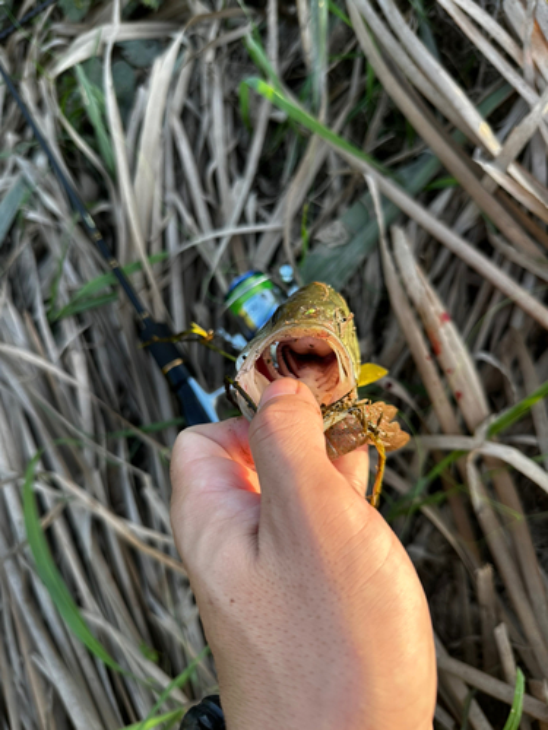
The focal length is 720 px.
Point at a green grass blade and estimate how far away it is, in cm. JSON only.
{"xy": [53, 574], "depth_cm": 42.9}
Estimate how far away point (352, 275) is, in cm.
50.4
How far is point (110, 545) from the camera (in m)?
0.486
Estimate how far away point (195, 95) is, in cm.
55.5
